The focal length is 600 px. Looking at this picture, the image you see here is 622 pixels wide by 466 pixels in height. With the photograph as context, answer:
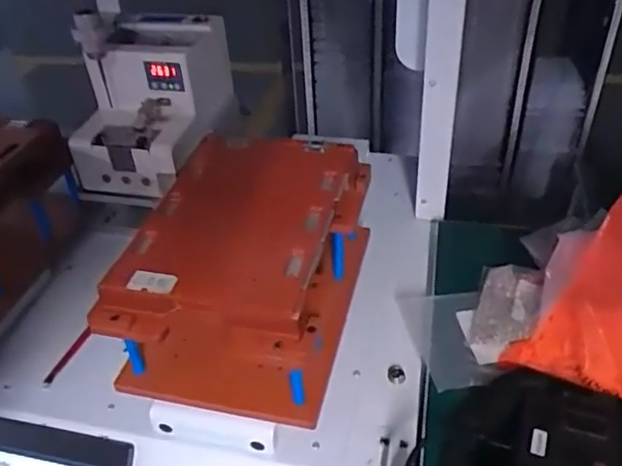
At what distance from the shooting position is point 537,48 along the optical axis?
4.365 feet

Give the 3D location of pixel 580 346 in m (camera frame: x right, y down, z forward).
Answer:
(0.243, 0.102, 0.546)

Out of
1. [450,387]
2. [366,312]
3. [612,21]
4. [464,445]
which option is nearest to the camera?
[464,445]

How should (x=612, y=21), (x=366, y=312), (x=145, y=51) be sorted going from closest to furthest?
1. (x=145, y=51)
2. (x=366, y=312)
3. (x=612, y=21)

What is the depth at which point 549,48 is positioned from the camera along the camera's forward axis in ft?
4.356

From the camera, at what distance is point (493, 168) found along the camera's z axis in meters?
1.510

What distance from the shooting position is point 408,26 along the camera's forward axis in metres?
0.697

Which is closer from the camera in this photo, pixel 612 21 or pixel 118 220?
pixel 118 220

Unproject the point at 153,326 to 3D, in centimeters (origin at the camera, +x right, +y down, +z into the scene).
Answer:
(-12.9, 7.6, 49.4)

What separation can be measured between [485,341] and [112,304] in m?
0.360

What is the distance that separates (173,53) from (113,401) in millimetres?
364

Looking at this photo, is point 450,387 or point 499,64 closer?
point 450,387

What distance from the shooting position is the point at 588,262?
1.814ft

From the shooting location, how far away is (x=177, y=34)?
72.6cm

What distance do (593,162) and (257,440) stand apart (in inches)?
48.03

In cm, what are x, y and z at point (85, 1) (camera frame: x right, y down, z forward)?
(-21.1, -21.7, 56.7)

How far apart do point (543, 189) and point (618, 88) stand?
30.5cm

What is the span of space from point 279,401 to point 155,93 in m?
0.382

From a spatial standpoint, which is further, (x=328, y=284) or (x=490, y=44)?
(x=490, y=44)

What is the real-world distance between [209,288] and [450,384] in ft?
0.828

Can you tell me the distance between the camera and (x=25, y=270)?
2.243ft

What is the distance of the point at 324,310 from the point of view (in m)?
0.559

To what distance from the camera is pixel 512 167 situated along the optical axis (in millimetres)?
1489
